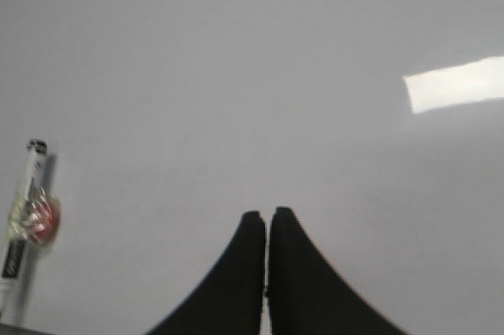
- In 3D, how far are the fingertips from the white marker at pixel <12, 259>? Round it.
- 31 centimeters
